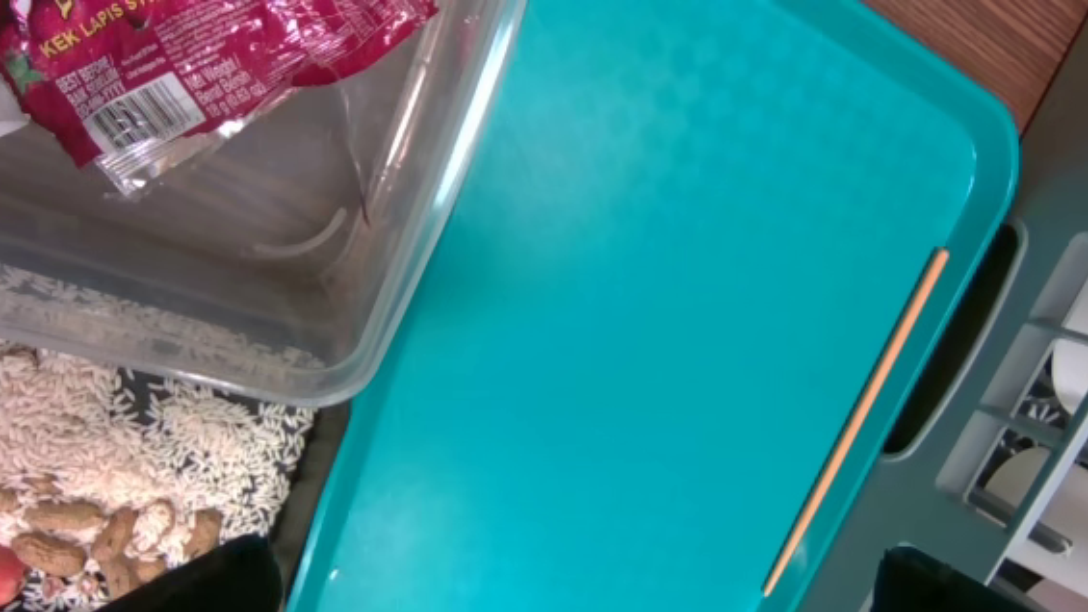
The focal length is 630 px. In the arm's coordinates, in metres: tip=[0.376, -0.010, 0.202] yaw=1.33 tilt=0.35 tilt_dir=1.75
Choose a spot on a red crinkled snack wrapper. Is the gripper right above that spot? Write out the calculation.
Red crinkled snack wrapper: at (128, 70)
Spot straight below the gripper: (430, 286)
Error right in the picture ≈ -0.094 m
Error up in the picture ≈ 0.083 m
Picture right, in the arm's axes = (cos(yaw), sin(yaw)) = (cos(1.33), sin(1.33)) = (0.238, 0.971)
Picture up, in the arm's axes = (-sin(yaw), cos(yaw)) = (-0.971, 0.238)
Move = error right * picture right + error up * picture up = -0.094 * (0.238, 0.971) + 0.083 * (-0.971, 0.238) = (-0.103, -0.072) m
New position = tip + move = (0.376, -0.010) + (-0.103, -0.072) = (0.273, -0.082) m
Distance to move = sqrt((-0.103)^2 + (-0.072)^2) = 0.126 m
Lined up (within 0.02 m)? 0.126 >= 0.02, so no
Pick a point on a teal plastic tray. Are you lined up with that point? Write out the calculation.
Teal plastic tray: at (740, 156)
Spot straight below the gripper: (430, 286)
Error right in the picture ≈ 0.153 m
Error up in the picture ≈ 0.057 m
Picture right, in the arm's axes = (cos(yaw), sin(yaw)) = (cos(1.33), sin(1.33)) = (0.238, 0.971)
Picture up, in the arm's axes = (-sin(yaw), cos(yaw)) = (-0.971, 0.238)
Move = error right * picture right + error up * picture up = 0.153 * (0.238, 0.971) + 0.057 * (-0.971, 0.238) = (-0.019, 0.162) m
New position = tip + move = (0.376, -0.010) + (-0.019, 0.162) = (0.357, 0.152) m
Distance to move = sqrt((-0.019)^2 + 0.162^2) = 0.163 m
Lined up (within 0.02 m)? 0.163 >= 0.02, so no
